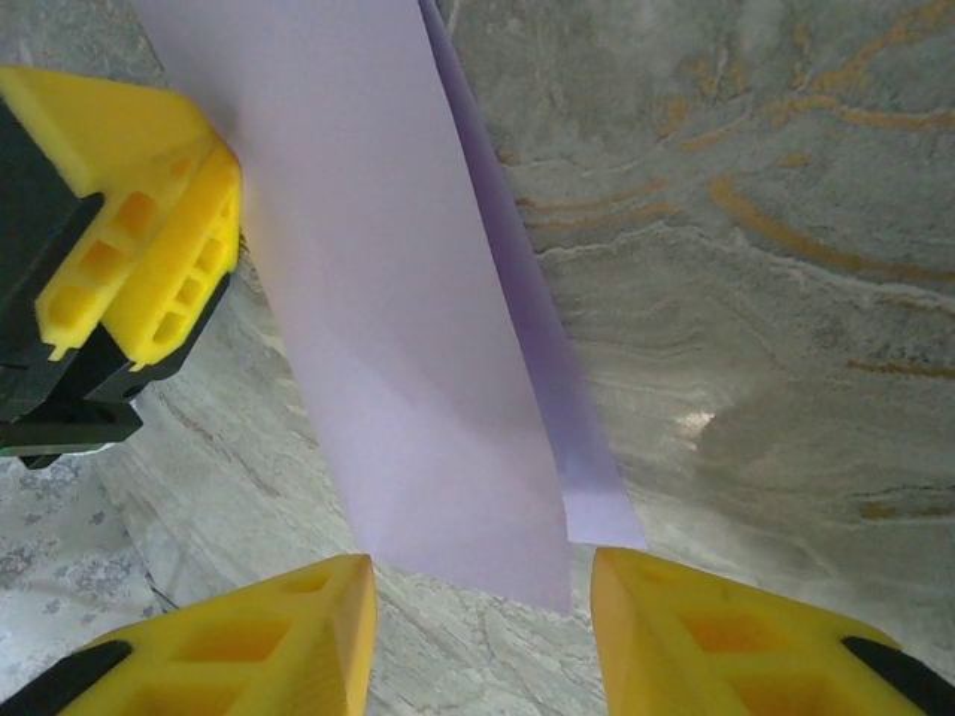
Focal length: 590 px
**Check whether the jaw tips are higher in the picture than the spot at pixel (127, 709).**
yes

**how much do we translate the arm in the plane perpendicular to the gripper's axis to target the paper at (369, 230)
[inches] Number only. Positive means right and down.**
-1.0, -1.7

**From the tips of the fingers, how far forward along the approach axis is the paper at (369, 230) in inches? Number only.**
2.4

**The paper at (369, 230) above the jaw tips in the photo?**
yes

